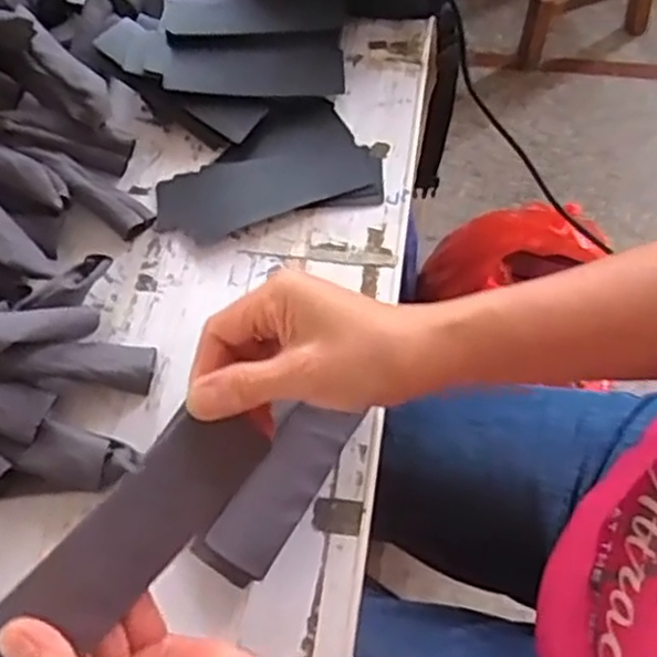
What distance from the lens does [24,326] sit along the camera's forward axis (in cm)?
55.7

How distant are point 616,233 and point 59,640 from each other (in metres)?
1.247

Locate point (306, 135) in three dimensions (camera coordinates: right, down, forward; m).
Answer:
(-0.018, -0.163, 0.653)

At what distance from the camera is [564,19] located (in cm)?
147.7

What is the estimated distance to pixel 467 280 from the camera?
46.03 inches

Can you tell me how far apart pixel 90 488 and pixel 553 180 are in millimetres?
1142

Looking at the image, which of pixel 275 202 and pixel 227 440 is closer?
pixel 227 440

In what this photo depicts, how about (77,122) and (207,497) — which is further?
(77,122)

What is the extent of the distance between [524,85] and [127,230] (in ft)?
3.810

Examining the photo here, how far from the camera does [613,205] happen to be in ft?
4.674

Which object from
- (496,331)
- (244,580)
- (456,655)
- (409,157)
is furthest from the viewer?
(409,157)

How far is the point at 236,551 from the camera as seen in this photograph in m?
0.522

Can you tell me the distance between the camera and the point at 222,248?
628mm

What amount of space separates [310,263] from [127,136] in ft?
0.666

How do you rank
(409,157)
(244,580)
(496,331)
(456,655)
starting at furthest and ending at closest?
(409,157) > (456,655) > (244,580) > (496,331)

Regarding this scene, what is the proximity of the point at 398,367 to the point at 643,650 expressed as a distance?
0.533 ft

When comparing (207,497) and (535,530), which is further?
(535,530)

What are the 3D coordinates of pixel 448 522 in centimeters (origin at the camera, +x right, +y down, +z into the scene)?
(9.4, 14.8, 63.3)

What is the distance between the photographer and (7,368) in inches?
22.11

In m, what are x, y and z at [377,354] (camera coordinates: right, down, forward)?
(0.024, 0.012, 0.389)

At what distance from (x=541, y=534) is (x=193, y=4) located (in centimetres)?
51.3

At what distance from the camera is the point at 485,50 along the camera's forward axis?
63.39 inches

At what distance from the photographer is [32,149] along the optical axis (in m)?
0.640
